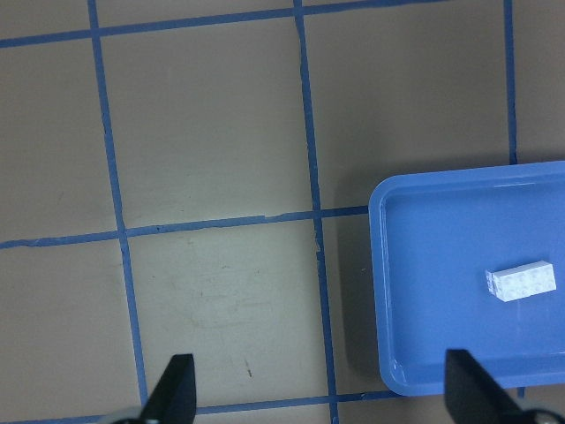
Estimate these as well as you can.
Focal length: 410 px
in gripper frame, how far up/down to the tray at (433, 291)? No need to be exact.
Go 8 centimetres down.
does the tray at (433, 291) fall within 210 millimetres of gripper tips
nope
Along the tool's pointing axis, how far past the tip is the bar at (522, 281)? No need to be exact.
32 centimetres or so.
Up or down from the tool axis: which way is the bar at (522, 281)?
You'd move down.
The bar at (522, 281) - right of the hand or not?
yep
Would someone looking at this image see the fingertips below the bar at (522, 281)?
Yep.
